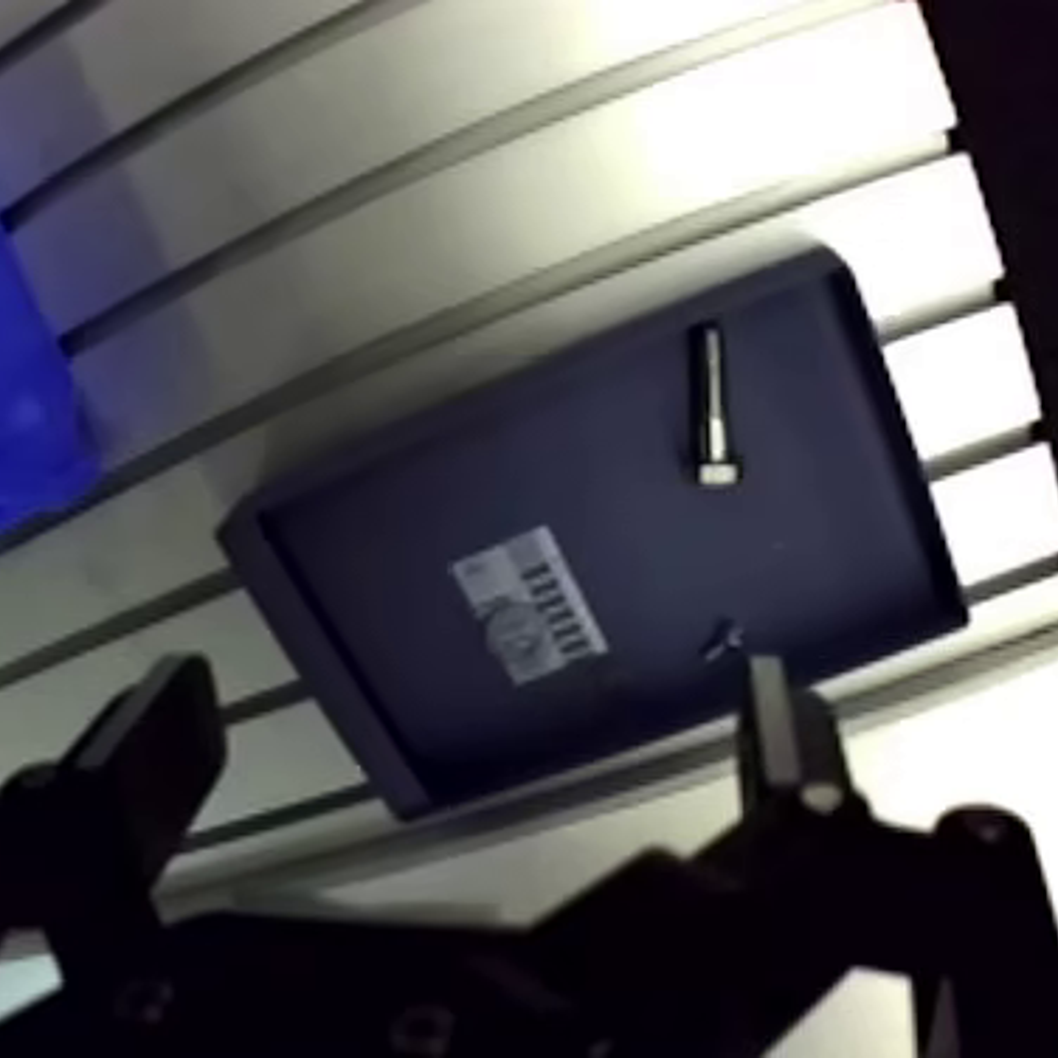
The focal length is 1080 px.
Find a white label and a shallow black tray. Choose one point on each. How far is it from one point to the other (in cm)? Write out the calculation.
White label: at (513, 578), depth ≈ 35.3 cm
Shallow black tray: at (803, 555), depth ≈ 35.1 cm
Offset in the image plane ≈ 9.5 cm
Depth offset = 35.3 - 35.1 = 0.2 cm
Straight-line distance = sqrt(offset in the image plane^2 + depth offset^2) = sqrt(9.5^2 + 0.2^2) = 9.5 cm
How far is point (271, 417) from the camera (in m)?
0.34
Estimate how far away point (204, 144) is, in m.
0.29
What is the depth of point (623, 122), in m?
0.30
